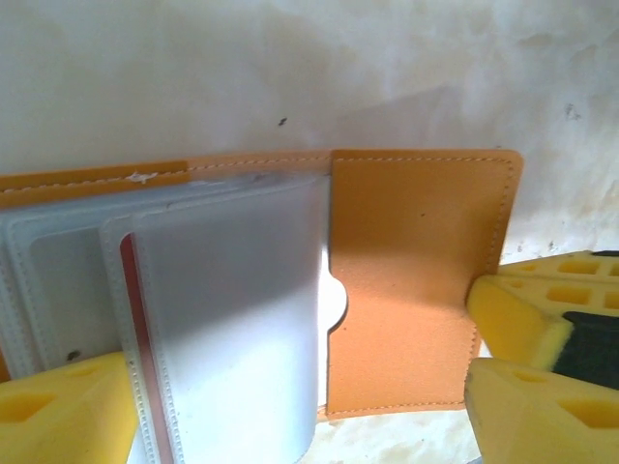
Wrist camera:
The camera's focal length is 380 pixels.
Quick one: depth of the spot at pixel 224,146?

10.6 cm

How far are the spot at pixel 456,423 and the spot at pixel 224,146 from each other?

20.7 cm

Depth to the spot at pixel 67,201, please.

8.9 cm

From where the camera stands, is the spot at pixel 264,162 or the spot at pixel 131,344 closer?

the spot at pixel 131,344

